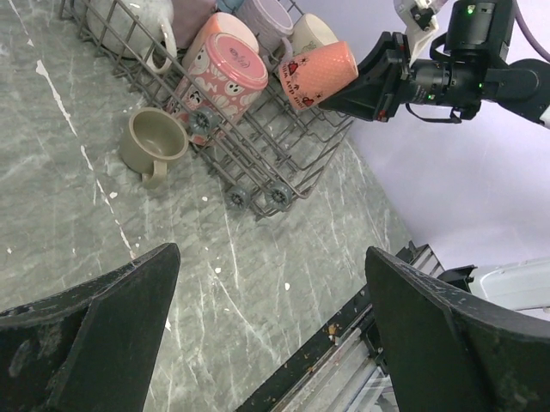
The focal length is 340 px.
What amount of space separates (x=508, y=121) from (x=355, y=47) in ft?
1.203

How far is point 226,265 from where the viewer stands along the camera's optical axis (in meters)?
0.407

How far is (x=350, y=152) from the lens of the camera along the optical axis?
0.760 meters

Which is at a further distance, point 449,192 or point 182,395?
point 449,192

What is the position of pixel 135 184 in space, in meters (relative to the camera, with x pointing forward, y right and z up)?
(0.377, -0.156, 0.026)

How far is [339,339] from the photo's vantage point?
0.487 metres

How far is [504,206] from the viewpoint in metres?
0.682

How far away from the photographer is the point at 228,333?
368 mm

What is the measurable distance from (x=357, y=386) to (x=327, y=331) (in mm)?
80

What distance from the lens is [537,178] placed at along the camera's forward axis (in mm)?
638

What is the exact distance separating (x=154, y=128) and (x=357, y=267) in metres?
0.393

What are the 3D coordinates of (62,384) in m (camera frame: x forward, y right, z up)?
(0.068, -0.043, -0.036)

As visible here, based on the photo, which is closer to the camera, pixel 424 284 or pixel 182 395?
pixel 424 284

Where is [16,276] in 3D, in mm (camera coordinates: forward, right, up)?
(271, -210, -56)

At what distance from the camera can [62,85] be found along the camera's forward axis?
0.373 meters

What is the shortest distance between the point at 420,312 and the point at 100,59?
47.4 centimetres

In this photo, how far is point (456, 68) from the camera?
16.79 inches

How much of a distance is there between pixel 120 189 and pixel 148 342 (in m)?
0.286

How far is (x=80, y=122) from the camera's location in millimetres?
368

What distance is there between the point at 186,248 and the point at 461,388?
33.9 centimetres

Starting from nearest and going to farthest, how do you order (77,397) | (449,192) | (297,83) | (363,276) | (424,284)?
(77,397) → (424,284) → (297,83) → (363,276) → (449,192)

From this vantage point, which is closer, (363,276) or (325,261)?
(325,261)

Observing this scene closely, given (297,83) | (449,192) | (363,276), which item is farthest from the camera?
(449,192)
